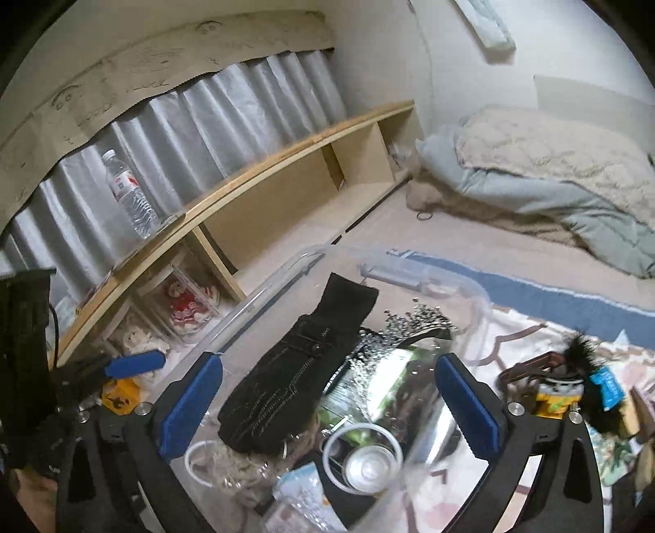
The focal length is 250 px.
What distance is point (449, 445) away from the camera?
252 mm

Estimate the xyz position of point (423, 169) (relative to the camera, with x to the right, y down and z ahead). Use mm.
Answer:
(307, -373, 736)

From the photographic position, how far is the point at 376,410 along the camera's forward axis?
0.825ft

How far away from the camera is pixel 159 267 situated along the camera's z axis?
468mm

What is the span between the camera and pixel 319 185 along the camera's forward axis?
0.972 m

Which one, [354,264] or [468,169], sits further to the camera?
[468,169]

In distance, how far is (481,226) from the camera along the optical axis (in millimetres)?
597

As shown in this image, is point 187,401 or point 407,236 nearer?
point 187,401

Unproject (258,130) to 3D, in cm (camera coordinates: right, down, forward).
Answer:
(-25.3, -54.3, 76.2)

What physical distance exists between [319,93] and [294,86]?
13.5cm

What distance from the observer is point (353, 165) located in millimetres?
958

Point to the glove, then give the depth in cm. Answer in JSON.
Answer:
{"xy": [295, 369], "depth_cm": 28.2}

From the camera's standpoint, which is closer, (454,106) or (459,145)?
(459,145)

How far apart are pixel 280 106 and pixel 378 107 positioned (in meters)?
0.467

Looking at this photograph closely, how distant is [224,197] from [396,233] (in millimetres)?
464

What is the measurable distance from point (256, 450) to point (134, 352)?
1.623 ft

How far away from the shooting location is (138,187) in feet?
1.302

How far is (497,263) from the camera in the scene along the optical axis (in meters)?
0.481
